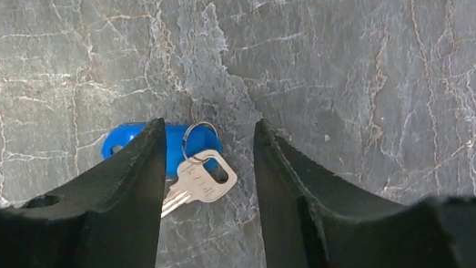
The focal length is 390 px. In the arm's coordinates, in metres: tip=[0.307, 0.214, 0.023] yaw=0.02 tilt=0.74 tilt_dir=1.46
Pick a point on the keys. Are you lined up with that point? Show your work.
Keys: at (201, 180)
Spot straight below the gripper: (205, 115)
Offset right in the picture ≈ -0.002 m
Offset up in the picture ≈ -0.027 m
Picture right, in the arm's axes = (cos(yaw), sin(yaw)) = (cos(0.02), sin(0.02)) = (1.000, 0.020)
Picture up, in the arm's axes = (-sin(yaw), cos(yaw)) = (-0.020, 1.000)
Move = offset right × picture right + offset up × picture up = -0.002 × (1.000, 0.020) + (-0.027) × (-0.020, 1.000) = (-0.001, -0.027) m
New position = tip + move = (0.307, 0.214) + (-0.001, -0.027) = (0.306, 0.187) m
Distance to move = √((-0.001)² + (-0.027)²) = 0.027 m
Lined up (within 0.02 m)? 0.027 ≥ 0.02, so no
